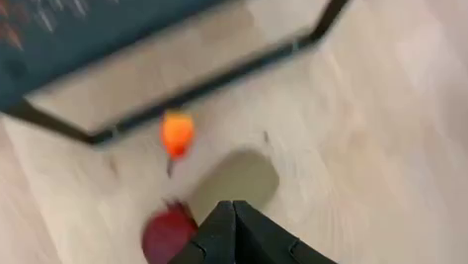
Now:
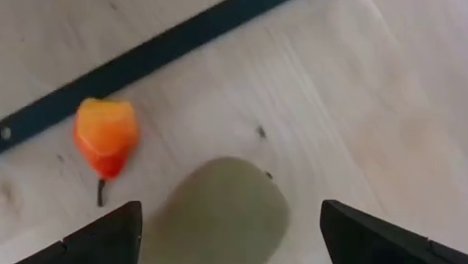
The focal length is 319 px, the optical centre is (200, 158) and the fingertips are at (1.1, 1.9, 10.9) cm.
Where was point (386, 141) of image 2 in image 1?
[341, 148]
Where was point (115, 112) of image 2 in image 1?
[182, 118]
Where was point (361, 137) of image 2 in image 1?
[326, 145]
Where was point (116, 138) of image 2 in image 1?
[182, 134]
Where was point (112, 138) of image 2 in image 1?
[180, 134]
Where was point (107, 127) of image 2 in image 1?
[178, 127]
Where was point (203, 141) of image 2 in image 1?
[231, 139]
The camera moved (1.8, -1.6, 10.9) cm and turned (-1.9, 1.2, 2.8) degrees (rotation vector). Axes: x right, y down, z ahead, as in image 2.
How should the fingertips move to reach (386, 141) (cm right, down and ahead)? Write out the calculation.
Match in image 1: (341, 148)
Lens distortion: small
With the camera's turn undone = (341, 148) rotated by (1.9, -1.2, -2.8) degrees = (332, 131)
Parallax in x = 332 - 386 = -54 px
Pixels from centre = 332 - 200 = 132 px
Depth = (focal length * move right - pixels from centre * move ahead) / parallax = (319 * 1.8 - 132 * 10.9) / (-54) = (574.2 - 1438.8) / (-54) = -864.6 / (-54) = 16.0 cm
Right of the camera = (x - centre x) * depth / focal length = (386 - 200) * 16.0 / 319 = 9.3 cm
Down from the camera = (y - centre y) * depth / focal length = (141 - 158) * 16.0 / 319 = -0.9 cm
Offset = (right, down, depth) - fingertips = (9.3, -0.9, 16.0) - (1.1, 1.9, 10.9) = (8.2, -2.8, 5.1) cm
Would closing now pinch that exact spot? no
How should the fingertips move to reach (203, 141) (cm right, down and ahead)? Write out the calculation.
Match in image 1: (231, 139)
Lens distortion: small
With the camera's turn undone = (231, 139) rotated by (1.9, -1.2, -2.8) degrees = (223, 127)
Parallax in x = 223 - 203 = 20 px
Pixels from centre = 223 - 200 = 23 px
Depth = (focal length * move right - pixels from centre * move ahead) / parallax = (319 * 1.8 - 23 * 10.9) / 20 = (574.2 - 250.7) / 20 = 323.5 / 20 = 16.2 cm
Right of the camera = (x - centre x) * depth / focal length = (203 - 200) * 16.2 / 319 = 0.2 cm
Down from the camera = (y - centre y) * depth / focal length = (141 - 158) * 16.2 / 319 = -0.9 cm
Offset = (right, down, depth) - fingertips = (0.2, -0.9, 16.2) - (1.1, 1.9, 10.9) = (-0.9, -2.8, 5.3) cm
Would closing now pinch that exact spot? no
